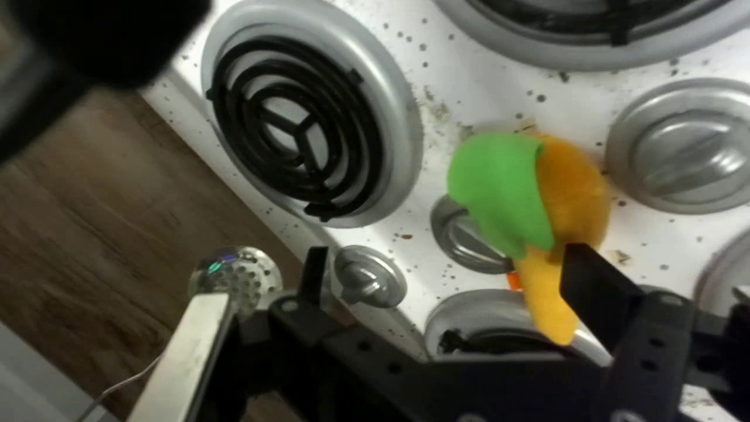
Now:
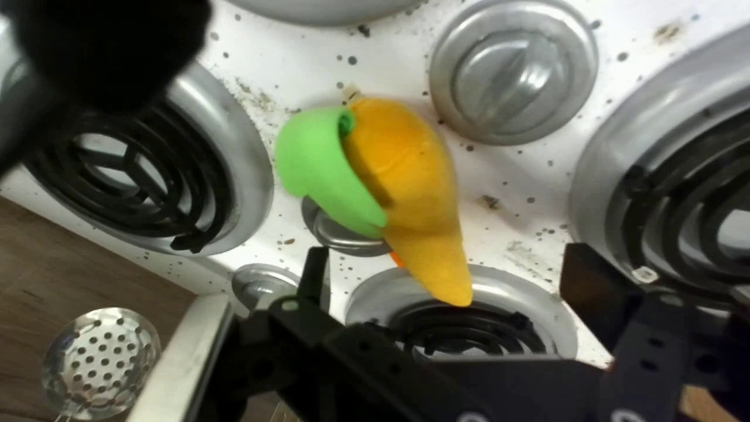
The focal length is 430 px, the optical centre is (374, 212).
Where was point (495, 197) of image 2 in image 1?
[628, 254]
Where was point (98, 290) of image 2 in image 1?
[222, 228]
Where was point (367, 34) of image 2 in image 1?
[565, 80]
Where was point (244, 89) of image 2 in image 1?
[428, 97]
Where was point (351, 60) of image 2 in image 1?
[540, 98]
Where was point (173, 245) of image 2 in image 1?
[307, 209]
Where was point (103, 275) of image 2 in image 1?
[229, 217]
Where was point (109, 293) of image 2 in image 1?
[229, 233]
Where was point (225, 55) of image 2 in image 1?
[424, 64]
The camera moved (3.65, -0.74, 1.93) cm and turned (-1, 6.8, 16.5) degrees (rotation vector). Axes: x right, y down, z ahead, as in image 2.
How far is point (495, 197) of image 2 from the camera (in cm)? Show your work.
Match in image 1: (628, 254)
Lens distortion: small
Corrected for the turn = (628, 254) rotated by (1, -6.8, -16.5) degrees = (564, 182)
Disparity in x = 564 - 495 = 69 px
Pixels from centre = 564 - 374 = 190 px
Depth = (focal length · move right - pixels from centre · move ahead) / disparity = (430 · 3.65 - 190 · 1.93) / 69 = (1569.5 - 366.7) / 69 = 1202.8 / 69 = 17.4 cm
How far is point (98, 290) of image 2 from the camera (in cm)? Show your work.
Match in image 1: (222, 228)
Lens distortion: small
Corrected for the turn = (222, 228) rotated by (1, -6.8, -16.5) degrees = (173, 273)
Disparity in x = 173 - 98 = 75 px
Pixels from centre = 173 - 374 = -201 px
Depth = (focal length · move right - pixels from centre · move ahead) / disparity = (430 · 3.65 - (-201) · 1.93) / 75 = (1569.5 - (-387.93)) / 75 = 1957.43 / 75 = 26.1 cm
